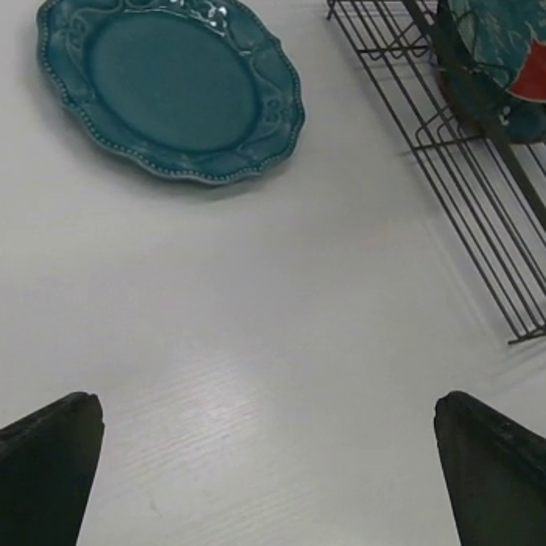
- gripper tip distance to the scalloped teal plate @ <175, 78>: 392 mm
